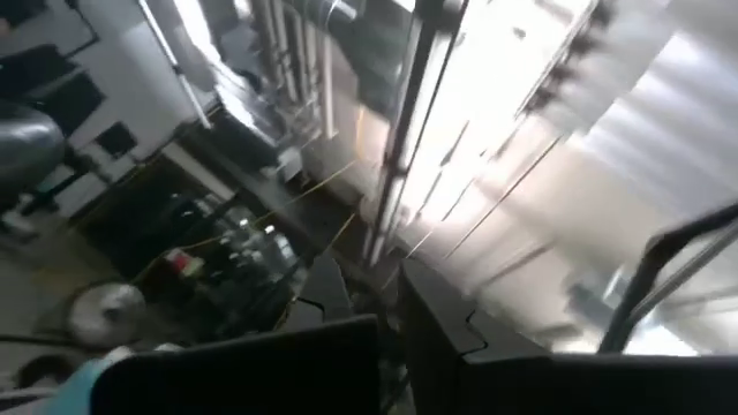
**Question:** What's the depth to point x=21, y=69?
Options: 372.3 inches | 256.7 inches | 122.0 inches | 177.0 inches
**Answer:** 122.0 inches

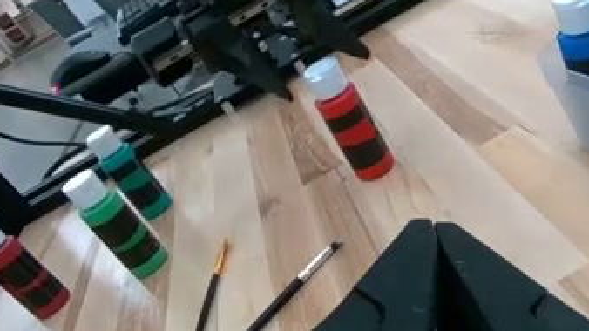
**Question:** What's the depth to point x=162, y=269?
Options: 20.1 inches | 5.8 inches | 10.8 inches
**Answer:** 20.1 inches

